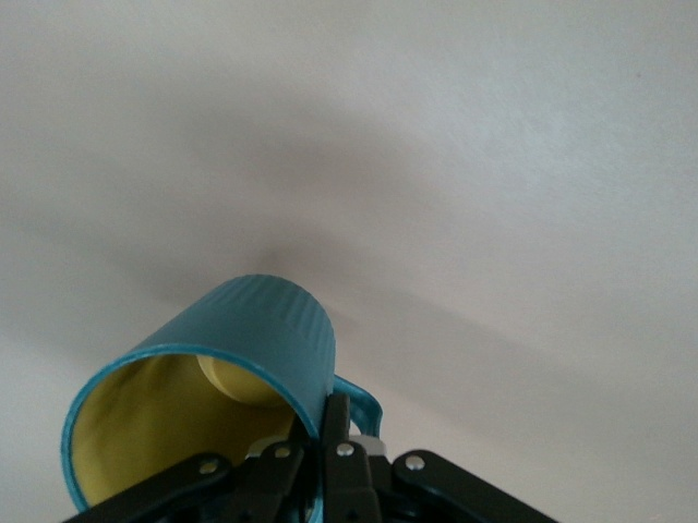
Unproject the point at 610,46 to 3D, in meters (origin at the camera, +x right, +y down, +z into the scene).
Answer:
(0.151, -0.127, 0.243)

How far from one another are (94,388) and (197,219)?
190mm

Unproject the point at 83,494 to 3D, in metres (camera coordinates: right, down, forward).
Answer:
(-0.088, 0.076, 0.137)

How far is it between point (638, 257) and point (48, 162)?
16.44 inches

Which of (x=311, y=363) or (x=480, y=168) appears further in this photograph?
(x=480, y=168)

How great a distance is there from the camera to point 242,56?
26.9 cm

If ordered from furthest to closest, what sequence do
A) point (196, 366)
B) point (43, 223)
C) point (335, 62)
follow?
point (43, 223), point (335, 62), point (196, 366)

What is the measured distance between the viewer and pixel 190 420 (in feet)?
0.630

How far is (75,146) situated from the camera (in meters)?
0.299

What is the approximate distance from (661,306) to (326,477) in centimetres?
28.4

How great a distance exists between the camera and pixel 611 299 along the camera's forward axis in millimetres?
287

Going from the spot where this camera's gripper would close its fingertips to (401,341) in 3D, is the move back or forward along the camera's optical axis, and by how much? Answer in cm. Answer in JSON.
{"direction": "forward", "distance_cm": 15.0}

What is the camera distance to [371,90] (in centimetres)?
26.6

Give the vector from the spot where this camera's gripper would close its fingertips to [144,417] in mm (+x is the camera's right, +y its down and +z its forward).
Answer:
(-74, 3, 7)

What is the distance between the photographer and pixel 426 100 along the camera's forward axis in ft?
0.866

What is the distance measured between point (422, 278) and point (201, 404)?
0.543ft

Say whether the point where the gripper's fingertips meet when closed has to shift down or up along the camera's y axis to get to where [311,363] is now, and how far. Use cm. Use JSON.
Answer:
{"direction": "up", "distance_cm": 2.5}

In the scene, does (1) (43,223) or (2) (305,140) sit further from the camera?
(1) (43,223)

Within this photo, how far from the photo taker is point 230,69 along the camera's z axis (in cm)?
27.2

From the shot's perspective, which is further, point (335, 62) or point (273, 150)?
point (273, 150)

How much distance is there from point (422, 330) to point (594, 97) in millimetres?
186

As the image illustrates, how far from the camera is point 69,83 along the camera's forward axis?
0.940 ft

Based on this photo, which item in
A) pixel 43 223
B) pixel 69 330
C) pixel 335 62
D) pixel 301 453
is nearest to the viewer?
pixel 301 453

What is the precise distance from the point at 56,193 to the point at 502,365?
35.5cm

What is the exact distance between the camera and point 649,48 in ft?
0.793

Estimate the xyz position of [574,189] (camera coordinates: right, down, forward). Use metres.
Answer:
(0.142, -0.048, 0.269)

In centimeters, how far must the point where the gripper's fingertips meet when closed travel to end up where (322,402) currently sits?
2.7
